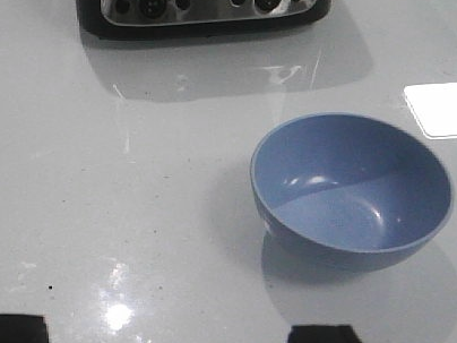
> The blue bowl: how wide?
A. 13 centimeters
B. 7 centimeters
A
